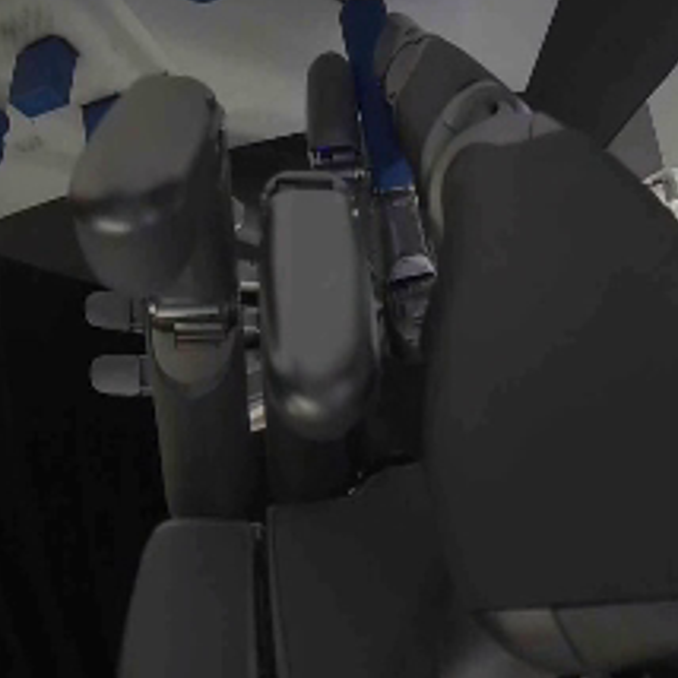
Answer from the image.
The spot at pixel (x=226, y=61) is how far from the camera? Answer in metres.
approximately 0.164 metres
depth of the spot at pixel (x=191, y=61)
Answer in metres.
approximately 0.161 metres
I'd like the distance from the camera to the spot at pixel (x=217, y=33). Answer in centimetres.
approximately 14.6 centimetres
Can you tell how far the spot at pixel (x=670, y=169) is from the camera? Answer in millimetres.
approximately 1167 millimetres
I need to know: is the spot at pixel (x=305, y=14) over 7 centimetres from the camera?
yes
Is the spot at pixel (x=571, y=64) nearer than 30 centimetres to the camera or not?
yes
